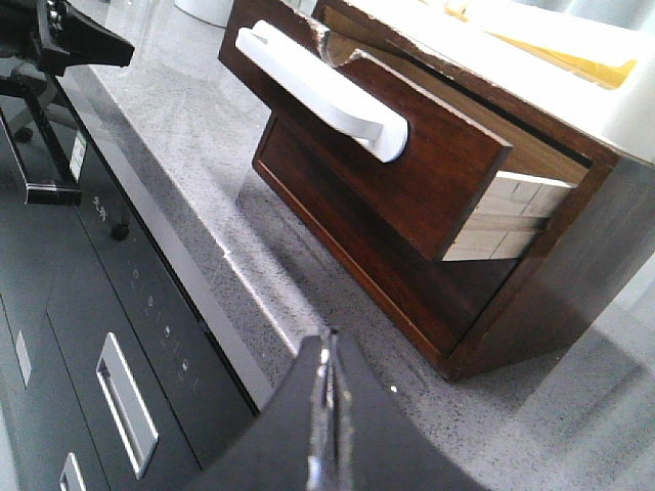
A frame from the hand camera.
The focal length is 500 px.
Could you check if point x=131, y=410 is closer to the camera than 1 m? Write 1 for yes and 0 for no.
1
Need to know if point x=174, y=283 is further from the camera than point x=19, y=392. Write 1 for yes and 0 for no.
0
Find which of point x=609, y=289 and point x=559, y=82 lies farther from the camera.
point x=609, y=289
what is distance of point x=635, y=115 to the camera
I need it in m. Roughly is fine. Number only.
0.31
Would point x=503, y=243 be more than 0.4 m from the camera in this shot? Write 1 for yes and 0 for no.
0
